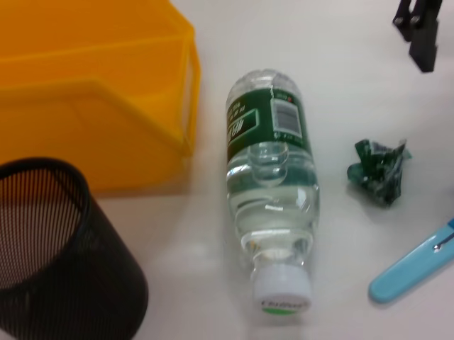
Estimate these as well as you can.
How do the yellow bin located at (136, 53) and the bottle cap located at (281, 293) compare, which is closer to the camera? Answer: bottle cap
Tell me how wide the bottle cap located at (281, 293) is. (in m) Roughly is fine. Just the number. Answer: 0.03
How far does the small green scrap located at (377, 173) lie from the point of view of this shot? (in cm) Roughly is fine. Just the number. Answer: 30
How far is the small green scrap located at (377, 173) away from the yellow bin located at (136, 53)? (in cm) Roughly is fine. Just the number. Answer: 22
